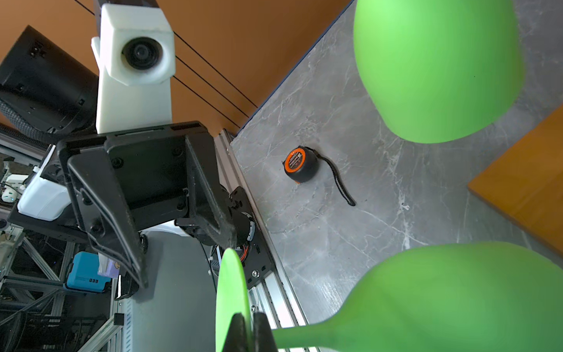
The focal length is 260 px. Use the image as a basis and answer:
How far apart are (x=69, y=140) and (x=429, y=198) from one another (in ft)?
1.239

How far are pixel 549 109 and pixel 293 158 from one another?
0.306m

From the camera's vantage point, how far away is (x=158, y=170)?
0.590ft

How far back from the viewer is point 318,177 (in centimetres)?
46.2

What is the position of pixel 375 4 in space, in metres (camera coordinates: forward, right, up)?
(0.140, 0.046, 0.081)

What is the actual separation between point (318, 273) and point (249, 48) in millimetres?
489

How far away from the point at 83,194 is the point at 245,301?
0.127 m

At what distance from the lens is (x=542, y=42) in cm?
34.7

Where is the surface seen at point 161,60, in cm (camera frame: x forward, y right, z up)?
(14.2, -6.9, 6.2)

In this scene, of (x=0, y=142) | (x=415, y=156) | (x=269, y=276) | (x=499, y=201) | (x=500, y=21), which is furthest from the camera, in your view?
(x=0, y=142)

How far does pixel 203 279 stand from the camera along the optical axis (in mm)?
536

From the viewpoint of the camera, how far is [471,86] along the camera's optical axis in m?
0.156

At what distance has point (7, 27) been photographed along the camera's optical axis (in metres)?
0.412

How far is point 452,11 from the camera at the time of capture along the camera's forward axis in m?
0.134

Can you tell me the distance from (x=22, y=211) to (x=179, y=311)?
348 millimetres

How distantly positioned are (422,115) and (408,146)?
238mm

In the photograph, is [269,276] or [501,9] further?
[269,276]

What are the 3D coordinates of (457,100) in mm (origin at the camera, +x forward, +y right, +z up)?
(161, 97, 40)

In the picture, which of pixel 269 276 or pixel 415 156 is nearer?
pixel 415 156

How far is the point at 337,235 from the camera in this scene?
40.3cm

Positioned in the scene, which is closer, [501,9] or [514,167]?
[501,9]

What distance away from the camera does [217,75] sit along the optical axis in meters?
0.624

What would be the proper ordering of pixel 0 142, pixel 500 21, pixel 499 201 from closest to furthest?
1. pixel 500 21
2. pixel 499 201
3. pixel 0 142
